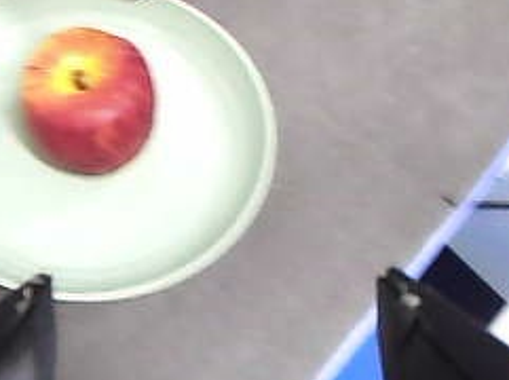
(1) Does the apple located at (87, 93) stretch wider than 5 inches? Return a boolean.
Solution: False
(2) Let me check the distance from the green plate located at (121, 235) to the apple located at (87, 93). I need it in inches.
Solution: 3.0
